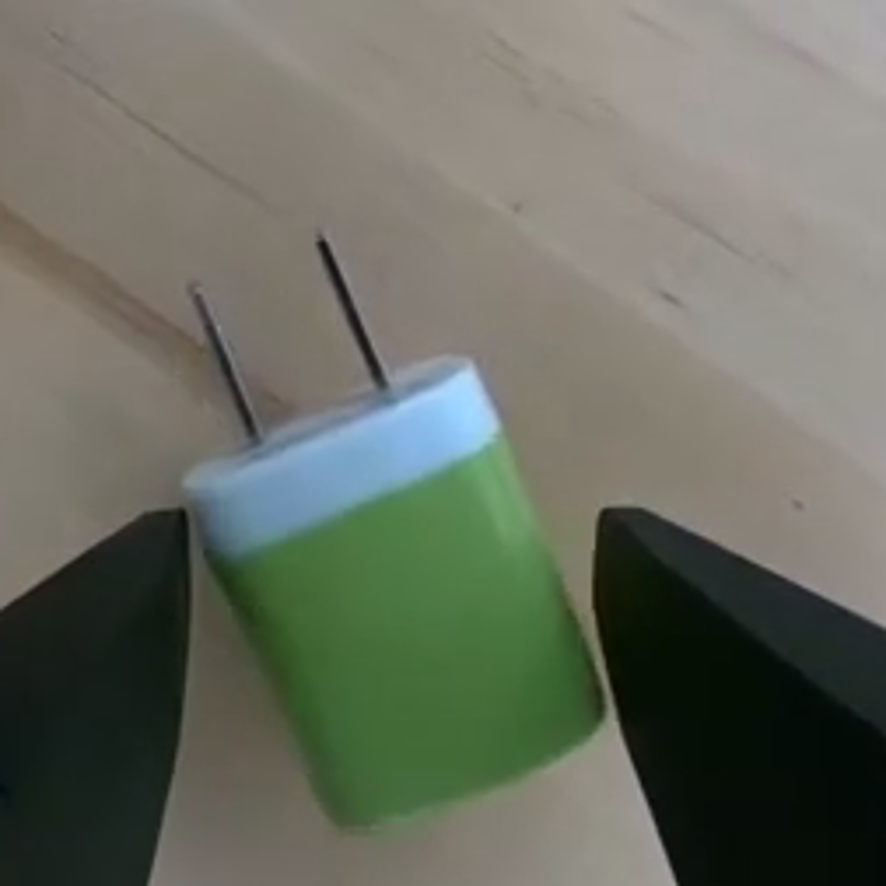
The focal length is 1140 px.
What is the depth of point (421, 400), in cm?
9.4
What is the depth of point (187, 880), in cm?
12.6
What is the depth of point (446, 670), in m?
0.094
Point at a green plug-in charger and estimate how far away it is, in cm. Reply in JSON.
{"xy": [383, 565], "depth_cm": 9.4}
